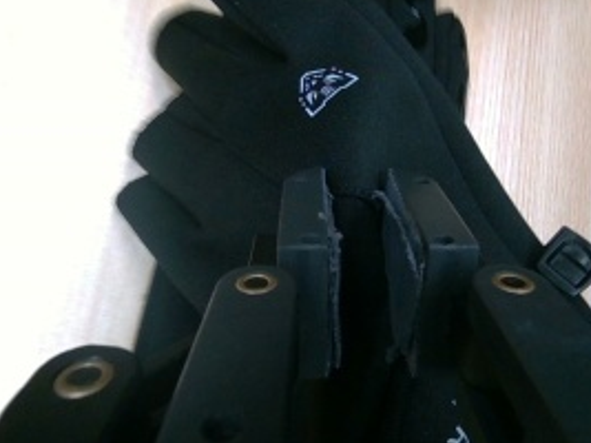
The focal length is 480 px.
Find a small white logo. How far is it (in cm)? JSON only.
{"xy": [324, 80], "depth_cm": 10.4}
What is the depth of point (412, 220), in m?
0.09
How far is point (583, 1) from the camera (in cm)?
20.9
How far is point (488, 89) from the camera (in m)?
0.19
